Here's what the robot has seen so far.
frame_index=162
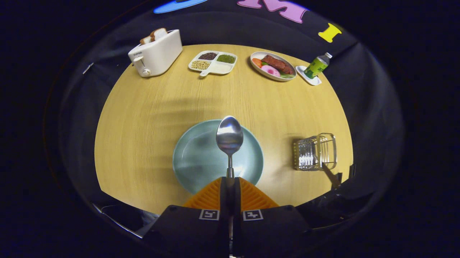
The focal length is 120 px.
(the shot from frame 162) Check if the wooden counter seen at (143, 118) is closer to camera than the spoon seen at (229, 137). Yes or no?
no
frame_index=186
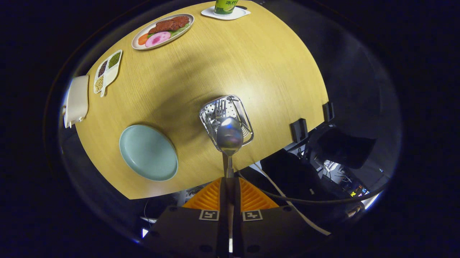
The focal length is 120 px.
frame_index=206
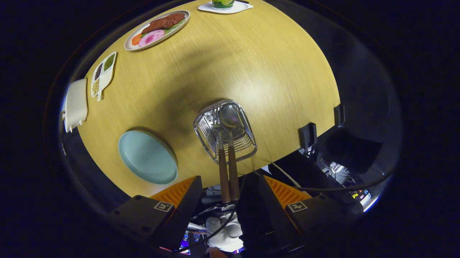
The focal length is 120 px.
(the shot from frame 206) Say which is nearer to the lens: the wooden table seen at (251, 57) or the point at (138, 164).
the wooden table seen at (251, 57)
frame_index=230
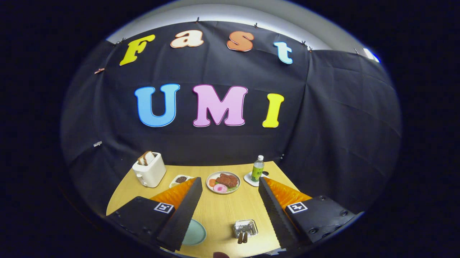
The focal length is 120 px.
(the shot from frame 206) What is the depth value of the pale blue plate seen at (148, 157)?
around 269 mm
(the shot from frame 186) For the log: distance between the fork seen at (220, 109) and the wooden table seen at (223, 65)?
around 132 mm
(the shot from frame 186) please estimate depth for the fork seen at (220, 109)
around 273 mm
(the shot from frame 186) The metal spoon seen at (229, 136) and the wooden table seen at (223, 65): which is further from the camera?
the wooden table
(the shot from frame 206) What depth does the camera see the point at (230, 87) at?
around 235 mm
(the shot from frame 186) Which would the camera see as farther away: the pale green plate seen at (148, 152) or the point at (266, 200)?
the pale green plate seen at (148, 152)
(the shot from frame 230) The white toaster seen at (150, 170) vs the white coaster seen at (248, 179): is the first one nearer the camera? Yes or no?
yes
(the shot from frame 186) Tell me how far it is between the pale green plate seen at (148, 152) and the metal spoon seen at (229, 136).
around 280 mm
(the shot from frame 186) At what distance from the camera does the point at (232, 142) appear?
around 153 mm
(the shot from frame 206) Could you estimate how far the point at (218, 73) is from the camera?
around 218 mm
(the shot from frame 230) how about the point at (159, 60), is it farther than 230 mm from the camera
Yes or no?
yes
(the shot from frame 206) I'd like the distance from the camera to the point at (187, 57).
around 193 mm
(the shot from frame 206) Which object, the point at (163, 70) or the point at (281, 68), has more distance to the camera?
the point at (281, 68)
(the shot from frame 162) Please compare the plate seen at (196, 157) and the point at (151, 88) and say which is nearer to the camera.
the plate seen at (196, 157)
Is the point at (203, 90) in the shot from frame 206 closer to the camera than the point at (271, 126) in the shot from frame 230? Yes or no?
yes
